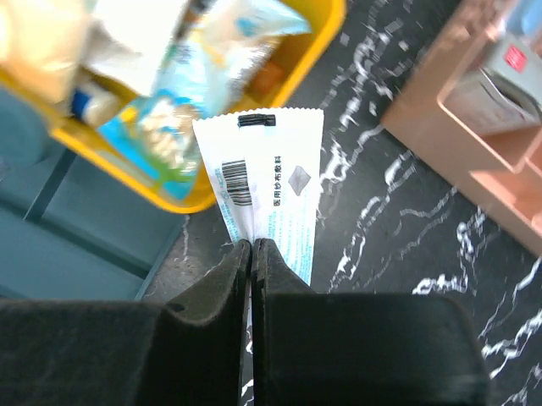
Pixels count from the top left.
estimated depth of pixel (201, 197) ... 18.7 centimeters
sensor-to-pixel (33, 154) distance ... 16.0 centimeters
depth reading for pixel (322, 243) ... 32.0 centimeters
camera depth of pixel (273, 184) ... 14.7 centimeters
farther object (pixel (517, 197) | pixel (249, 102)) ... Pixel (517, 197)
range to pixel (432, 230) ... 33.6 centimeters
